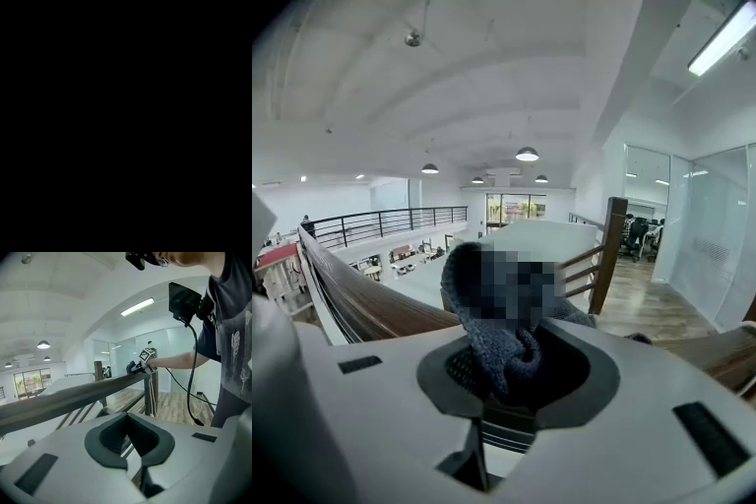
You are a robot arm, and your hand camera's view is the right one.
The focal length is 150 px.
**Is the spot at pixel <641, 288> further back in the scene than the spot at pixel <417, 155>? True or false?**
False.

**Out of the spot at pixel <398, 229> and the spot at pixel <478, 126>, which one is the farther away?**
The spot at pixel <398, 229>.

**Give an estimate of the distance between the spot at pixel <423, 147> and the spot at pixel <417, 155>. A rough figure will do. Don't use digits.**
Thirty-six centimetres.

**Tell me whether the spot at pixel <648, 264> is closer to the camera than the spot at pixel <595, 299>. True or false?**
False.

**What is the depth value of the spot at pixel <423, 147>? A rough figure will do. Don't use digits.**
Four hundred nine centimetres.

